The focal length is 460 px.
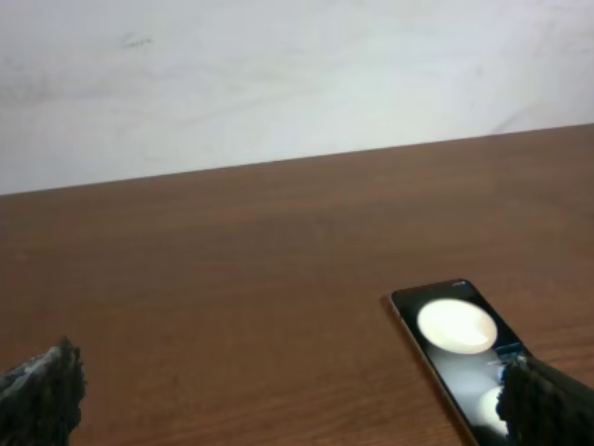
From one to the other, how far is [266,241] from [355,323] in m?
0.14

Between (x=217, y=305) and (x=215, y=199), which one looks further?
(x=215, y=199)

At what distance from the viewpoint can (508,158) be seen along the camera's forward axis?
1.982 feet

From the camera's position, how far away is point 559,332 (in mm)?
332

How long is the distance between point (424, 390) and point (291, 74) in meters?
0.42

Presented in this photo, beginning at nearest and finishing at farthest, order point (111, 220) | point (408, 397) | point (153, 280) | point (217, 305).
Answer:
1. point (408, 397)
2. point (217, 305)
3. point (153, 280)
4. point (111, 220)

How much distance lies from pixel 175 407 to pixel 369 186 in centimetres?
34.9

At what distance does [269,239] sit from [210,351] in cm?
15.3

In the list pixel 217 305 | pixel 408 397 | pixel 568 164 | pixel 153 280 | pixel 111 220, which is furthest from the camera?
pixel 568 164

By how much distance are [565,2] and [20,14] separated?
2.219 feet

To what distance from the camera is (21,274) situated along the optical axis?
428 mm

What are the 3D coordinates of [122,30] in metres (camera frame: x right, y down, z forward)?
(-0.199, -0.221, 0.515)

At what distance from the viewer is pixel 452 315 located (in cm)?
34.3

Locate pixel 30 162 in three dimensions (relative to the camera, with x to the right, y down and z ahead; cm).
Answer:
(-33.4, -7.5, 56.7)

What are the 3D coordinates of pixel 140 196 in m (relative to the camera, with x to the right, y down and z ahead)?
(-0.192, -0.033, 0.559)

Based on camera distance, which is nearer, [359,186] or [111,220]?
[111,220]

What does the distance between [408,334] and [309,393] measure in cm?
9.0

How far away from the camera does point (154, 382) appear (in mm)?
311

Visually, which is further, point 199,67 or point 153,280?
point 199,67

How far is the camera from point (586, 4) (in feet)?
1.99

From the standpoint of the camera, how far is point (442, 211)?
492 millimetres

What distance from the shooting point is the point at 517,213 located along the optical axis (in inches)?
18.95

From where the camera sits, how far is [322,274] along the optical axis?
406mm
